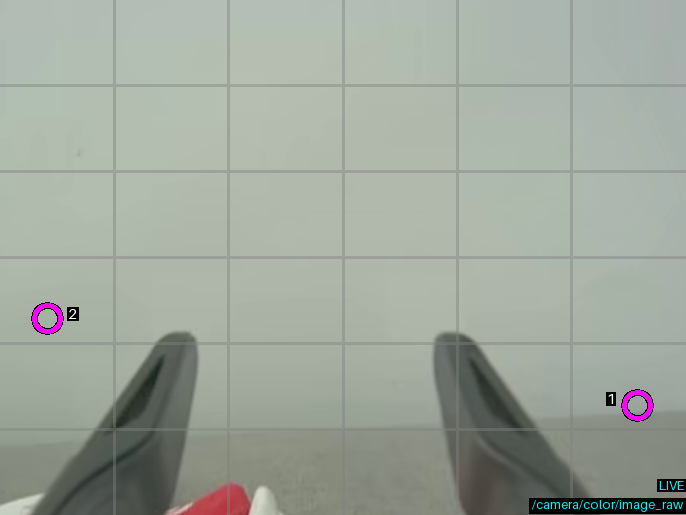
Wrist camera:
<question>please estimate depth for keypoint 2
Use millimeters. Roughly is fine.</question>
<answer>Somewhere near 659 millimeters.</answer>
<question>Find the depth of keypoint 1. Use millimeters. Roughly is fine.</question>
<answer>Around 643 millimeters.</answer>
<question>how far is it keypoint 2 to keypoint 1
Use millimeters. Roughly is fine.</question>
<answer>They're about 658 millimeters apart.</answer>
